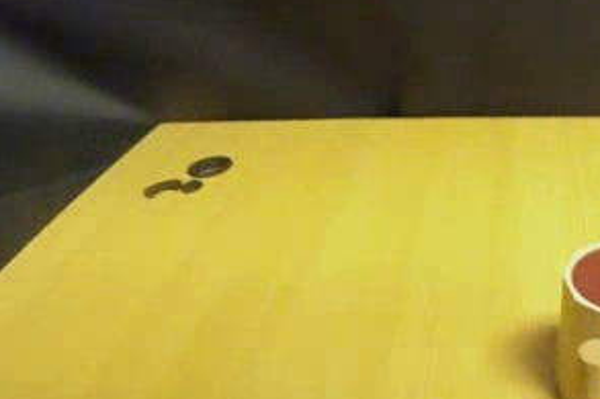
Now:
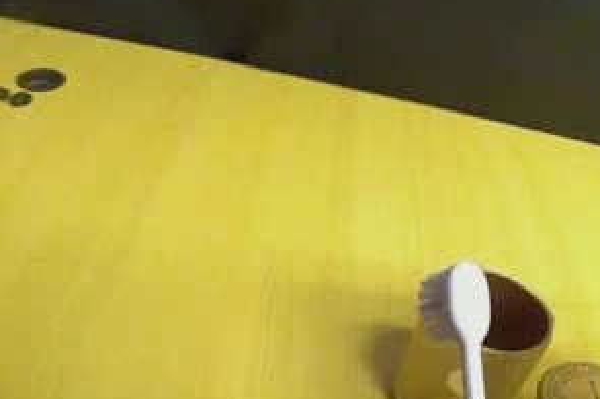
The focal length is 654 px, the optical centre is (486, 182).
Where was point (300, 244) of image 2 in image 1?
[468, 264]
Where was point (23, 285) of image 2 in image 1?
[198, 337]
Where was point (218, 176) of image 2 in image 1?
[384, 217]
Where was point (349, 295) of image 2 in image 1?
[520, 305]
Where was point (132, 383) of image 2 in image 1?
out of view
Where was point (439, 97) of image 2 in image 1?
[594, 104]
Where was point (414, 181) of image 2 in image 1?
[582, 188]
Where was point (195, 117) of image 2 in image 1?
[358, 169]
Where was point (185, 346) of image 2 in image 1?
[354, 372]
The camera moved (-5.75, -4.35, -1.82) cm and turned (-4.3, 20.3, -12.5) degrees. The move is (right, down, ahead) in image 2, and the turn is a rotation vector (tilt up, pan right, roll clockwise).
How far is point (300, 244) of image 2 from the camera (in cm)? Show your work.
In image 1: (468, 264)
Lens distortion: too large to triangulate
Depth ≈ 50.5 cm
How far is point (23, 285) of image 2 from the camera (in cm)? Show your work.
In image 1: (198, 337)
Lens distortion: too large to triangulate
Depth ≈ 35.7 cm
